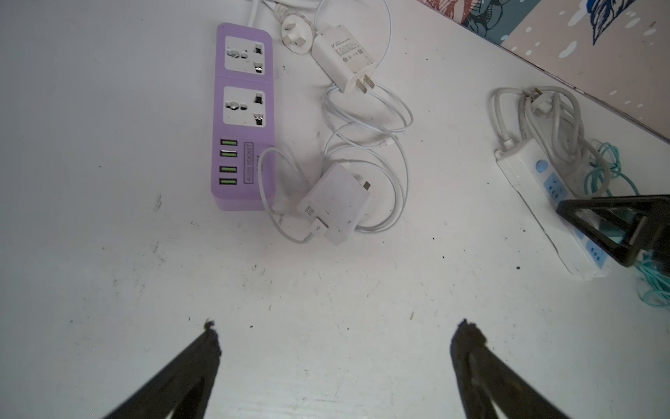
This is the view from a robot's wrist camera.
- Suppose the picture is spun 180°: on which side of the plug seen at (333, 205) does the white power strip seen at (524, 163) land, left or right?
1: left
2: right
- 1
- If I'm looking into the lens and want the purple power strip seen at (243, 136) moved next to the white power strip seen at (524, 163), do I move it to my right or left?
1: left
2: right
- 1
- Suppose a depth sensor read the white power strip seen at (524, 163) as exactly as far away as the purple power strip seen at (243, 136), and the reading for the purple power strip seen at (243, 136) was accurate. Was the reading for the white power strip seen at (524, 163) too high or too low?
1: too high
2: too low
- 2
